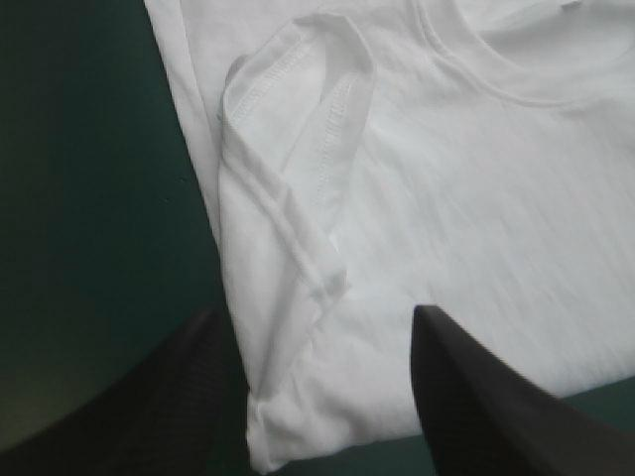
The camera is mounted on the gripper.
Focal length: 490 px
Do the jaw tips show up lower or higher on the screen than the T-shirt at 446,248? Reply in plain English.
In the photo, the jaw tips appear lower than the T-shirt at 446,248.
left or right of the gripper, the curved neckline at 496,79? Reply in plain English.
Right, I think.
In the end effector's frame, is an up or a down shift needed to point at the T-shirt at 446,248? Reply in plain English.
For pointing at the T-shirt at 446,248, the required vertical shift in the end effector's frame is down.
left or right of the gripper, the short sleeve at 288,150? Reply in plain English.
Left, I think.
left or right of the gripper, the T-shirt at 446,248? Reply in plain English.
Right, I think.
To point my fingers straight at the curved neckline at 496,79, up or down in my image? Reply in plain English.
Head up to aim at the curved neckline at 496,79.
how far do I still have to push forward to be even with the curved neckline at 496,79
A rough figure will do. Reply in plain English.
Roughly 21 cm ahead of the tips.
